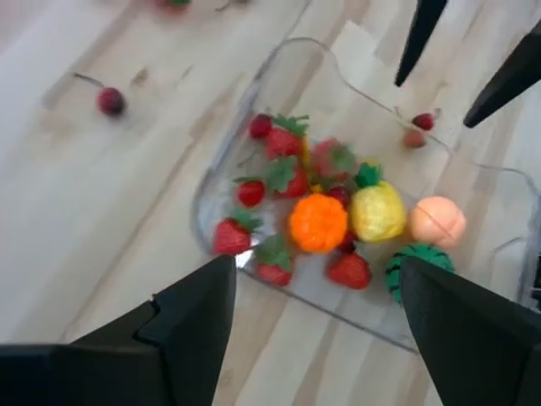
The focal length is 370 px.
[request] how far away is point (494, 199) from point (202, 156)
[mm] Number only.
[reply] 337
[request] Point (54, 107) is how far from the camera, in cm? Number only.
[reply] 30.2
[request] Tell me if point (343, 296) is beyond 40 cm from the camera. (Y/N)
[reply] N
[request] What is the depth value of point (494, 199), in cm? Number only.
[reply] 41.5
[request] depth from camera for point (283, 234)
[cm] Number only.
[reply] 33.2
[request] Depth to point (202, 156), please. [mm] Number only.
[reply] 328
